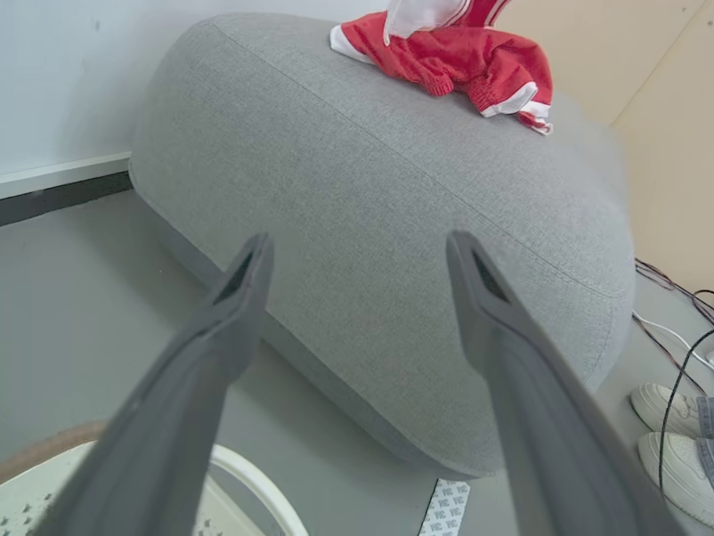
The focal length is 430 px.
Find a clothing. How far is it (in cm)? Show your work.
Position in the image: (482, 62)
Endpoints: (338, 26), (552, 91)
Apparent size = √((552 − 338)² + (91 − 26)²) = 224 px
True size ≈ 24.9 cm
Depth = focal length × true size ÷ apparent size = 430 × 24.9 ÷ 224 = 47.8 cm
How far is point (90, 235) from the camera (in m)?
0.56
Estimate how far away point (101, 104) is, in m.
0.54
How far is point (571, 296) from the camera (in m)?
0.35
